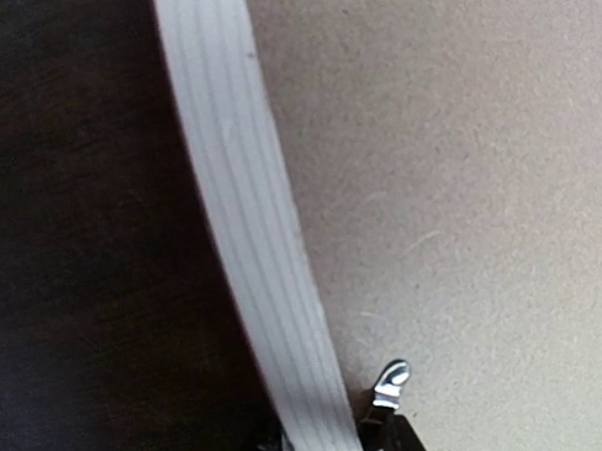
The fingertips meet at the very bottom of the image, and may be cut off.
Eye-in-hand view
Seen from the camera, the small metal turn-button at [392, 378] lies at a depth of 92 mm.
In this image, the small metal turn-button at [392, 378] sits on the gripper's right.
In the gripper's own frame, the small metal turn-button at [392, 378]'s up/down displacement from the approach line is 14 mm up.
